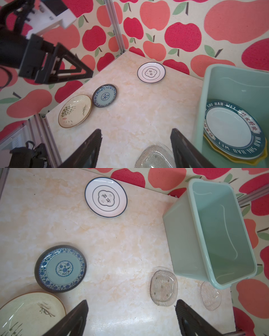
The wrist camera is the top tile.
The approach-axis offset between the TCP and the yellow plate seen at (244, 161) is 89 millimeters.
In the photo, the yellow plate seen at (244, 161) is found to the right of the gripper.
